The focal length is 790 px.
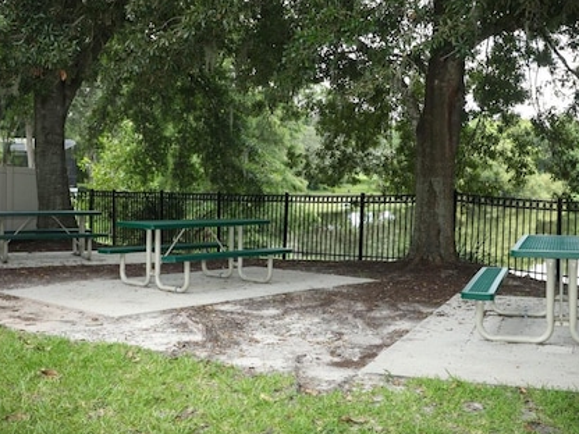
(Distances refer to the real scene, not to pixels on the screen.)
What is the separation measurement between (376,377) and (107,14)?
373 inches

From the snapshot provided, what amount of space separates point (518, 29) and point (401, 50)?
4.54 meters

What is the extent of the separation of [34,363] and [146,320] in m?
2.08

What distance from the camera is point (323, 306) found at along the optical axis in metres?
8.89

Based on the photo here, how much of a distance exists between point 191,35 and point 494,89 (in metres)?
7.24

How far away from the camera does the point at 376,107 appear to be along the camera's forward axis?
16.6 meters

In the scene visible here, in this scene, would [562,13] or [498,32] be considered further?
[498,32]

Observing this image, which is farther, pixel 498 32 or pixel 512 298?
pixel 498 32

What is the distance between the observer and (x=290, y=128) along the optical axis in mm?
30101

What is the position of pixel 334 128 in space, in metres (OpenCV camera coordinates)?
(1.04, -2.03, 17.96)

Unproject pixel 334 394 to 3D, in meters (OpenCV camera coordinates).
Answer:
(0.29, 1.14, 5.07)

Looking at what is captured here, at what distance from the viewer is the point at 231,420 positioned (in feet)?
15.0

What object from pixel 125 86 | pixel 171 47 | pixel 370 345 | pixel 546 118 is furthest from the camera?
pixel 125 86

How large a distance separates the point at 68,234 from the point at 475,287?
863cm

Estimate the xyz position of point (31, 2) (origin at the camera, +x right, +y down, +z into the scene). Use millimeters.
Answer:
(-4042, -3374, 12425)

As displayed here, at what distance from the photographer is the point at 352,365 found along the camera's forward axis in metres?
6.00

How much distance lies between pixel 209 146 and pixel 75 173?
27228 mm

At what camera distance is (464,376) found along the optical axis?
5573 mm

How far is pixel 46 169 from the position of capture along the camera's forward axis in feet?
54.4

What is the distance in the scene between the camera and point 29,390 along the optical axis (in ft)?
16.8

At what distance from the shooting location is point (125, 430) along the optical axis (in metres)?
4.39

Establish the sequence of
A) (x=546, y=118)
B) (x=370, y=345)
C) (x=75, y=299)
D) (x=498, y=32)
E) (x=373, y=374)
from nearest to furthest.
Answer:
(x=373, y=374) < (x=370, y=345) < (x=75, y=299) < (x=498, y=32) < (x=546, y=118)

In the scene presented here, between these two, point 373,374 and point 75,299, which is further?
point 75,299
